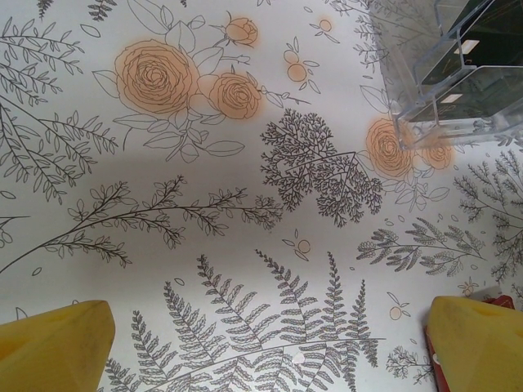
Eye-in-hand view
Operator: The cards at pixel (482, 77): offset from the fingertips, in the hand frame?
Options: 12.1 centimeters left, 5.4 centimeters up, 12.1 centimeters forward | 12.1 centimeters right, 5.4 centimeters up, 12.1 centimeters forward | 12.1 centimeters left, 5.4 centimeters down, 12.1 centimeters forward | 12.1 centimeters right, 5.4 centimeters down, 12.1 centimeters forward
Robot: 12.1 centimeters right, 5.4 centimeters up, 12.1 centimeters forward
